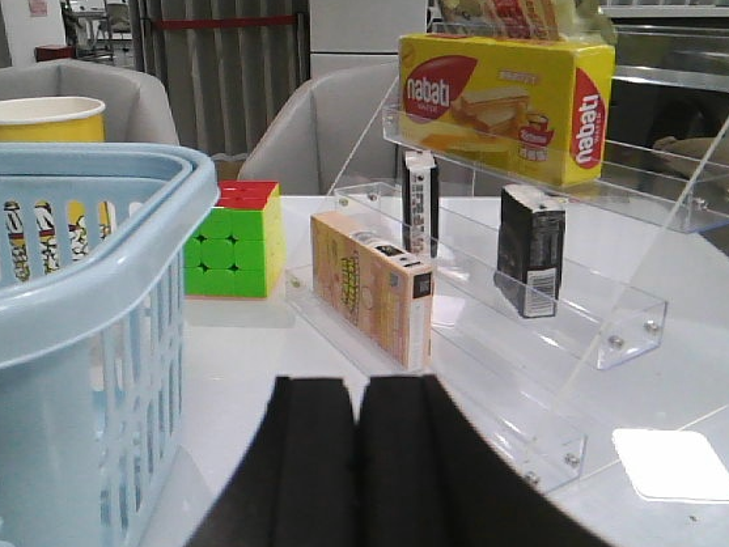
The orange box at (x=368, y=285) appears at a camera distance of 20.0 inches.
Of the two, the cube at (x=236, y=238) and the yellow nabati box at (x=507, y=70), the one nearest the camera is the yellow nabati box.
In this photo, of the spot at (x=287, y=339) and the tissue at (x=529, y=250), the one closer to the camera is the tissue at (x=529, y=250).
Of the thin dark pack at (x=419, y=206) and the spot at (x=255, y=257), the one farther from the camera is the spot at (x=255, y=257).
